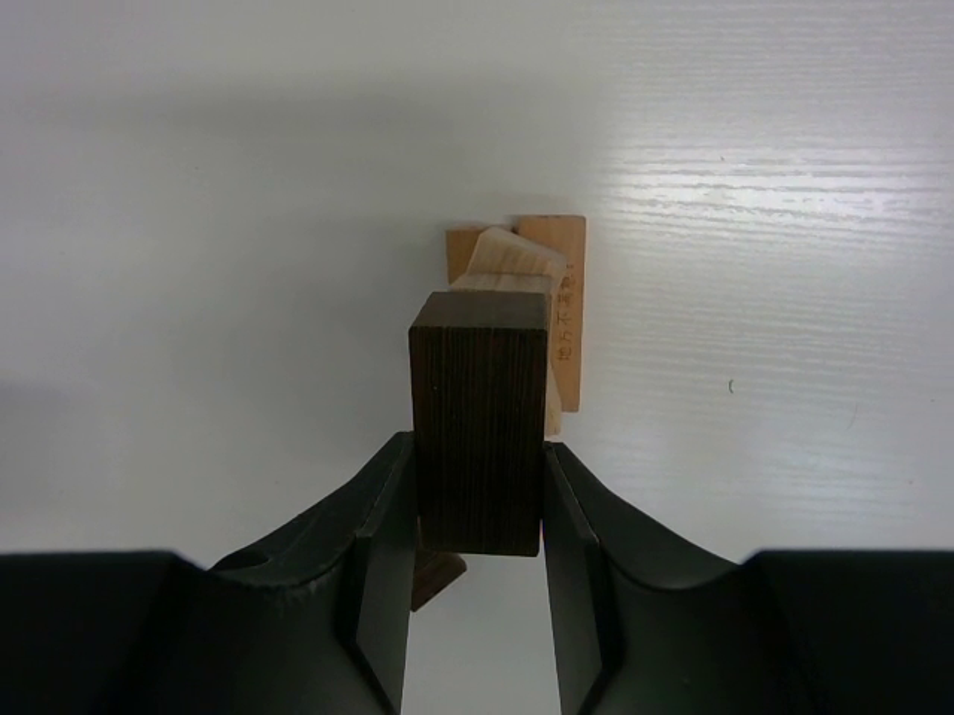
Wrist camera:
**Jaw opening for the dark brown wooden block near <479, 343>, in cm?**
2.9 centimetres wide.

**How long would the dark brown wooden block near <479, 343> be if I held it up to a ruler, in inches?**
2.5 inches.

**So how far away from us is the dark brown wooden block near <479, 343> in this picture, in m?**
The dark brown wooden block near <479, 343> sits about 0.126 metres away.

